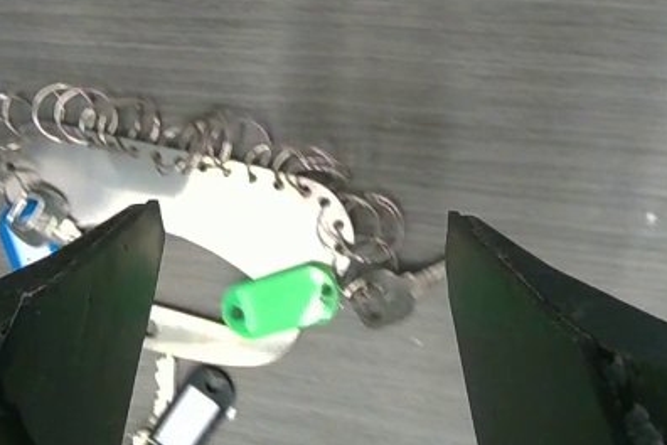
(1) Distance of the dark key at <194, 415> from the gripper fingertips?
Solution: about 0.149 meters
